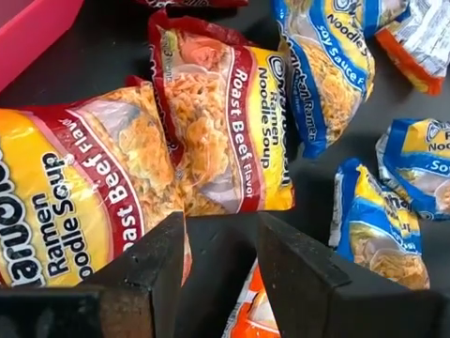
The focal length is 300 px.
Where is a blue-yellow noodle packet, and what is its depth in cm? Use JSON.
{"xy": [420, 146], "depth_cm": 29.9}
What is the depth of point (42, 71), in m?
0.185
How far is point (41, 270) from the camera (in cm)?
13.5
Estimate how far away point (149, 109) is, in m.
0.170
